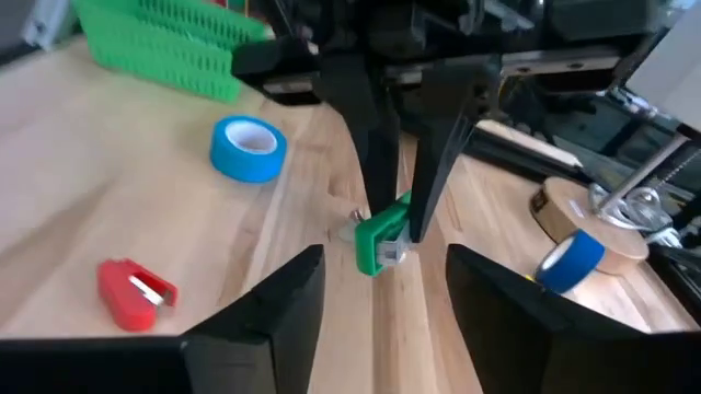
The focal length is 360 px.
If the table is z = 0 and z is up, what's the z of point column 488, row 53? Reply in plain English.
Point column 488, row 53 is 17.3 cm above the table.
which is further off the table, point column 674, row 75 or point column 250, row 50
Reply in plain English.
Of point column 674, row 75 and point column 250, row 50, point column 674, row 75 is higher.
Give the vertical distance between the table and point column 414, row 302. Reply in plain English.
Measured up from the table, point column 414, row 302 is at 0.0 cm.
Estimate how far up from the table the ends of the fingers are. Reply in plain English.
To bring its tips level with the table, the hand must descend 12.4 cm.
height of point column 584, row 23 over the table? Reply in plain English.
Measured up from the table, point column 584, row 23 is at 19.8 cm.
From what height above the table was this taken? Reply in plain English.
The camera is 19.7 cm above the table.
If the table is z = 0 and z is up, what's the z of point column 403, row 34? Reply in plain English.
Relative to the table, the height of point column 403, row 34 is 16.6 cm.
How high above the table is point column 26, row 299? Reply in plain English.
Relative to the table, the height of point column 26, row 299 is 0.0 cm.
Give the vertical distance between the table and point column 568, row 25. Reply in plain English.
Measured up from the table, point column 568, row 25 is at 19.5 cm.
